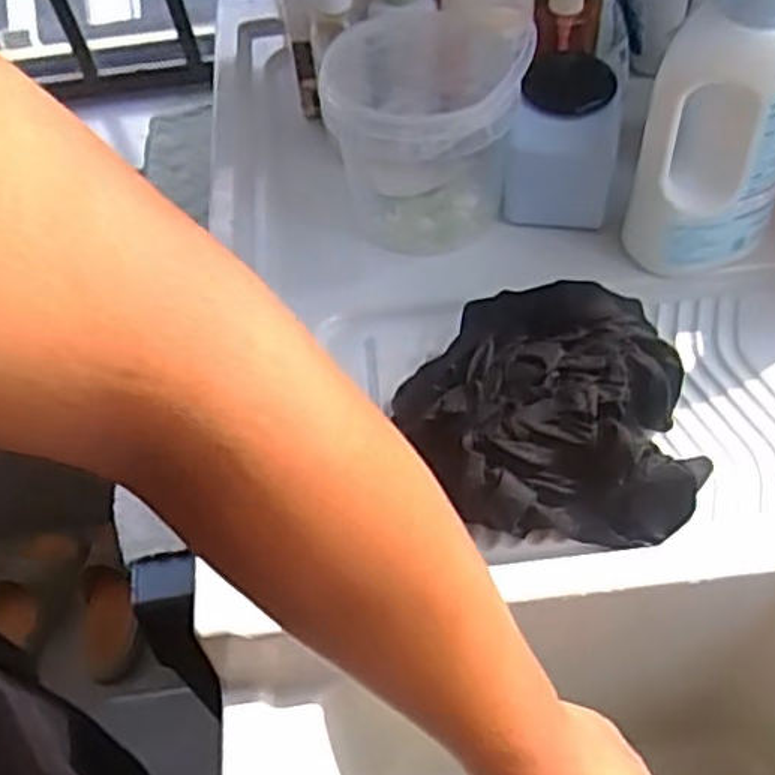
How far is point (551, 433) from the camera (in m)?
0.55
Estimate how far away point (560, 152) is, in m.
0.68
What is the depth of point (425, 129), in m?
0.63
